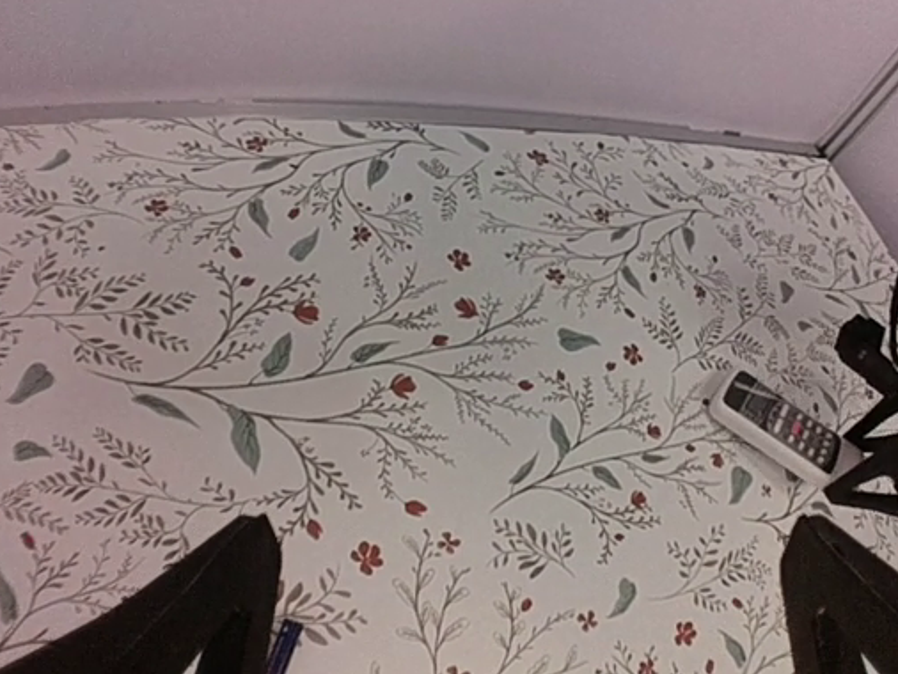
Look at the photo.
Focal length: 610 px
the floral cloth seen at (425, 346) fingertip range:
28.6cm
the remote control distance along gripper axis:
25.4cm
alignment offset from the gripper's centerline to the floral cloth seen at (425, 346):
left by 6.6cm; down by 12.4cm
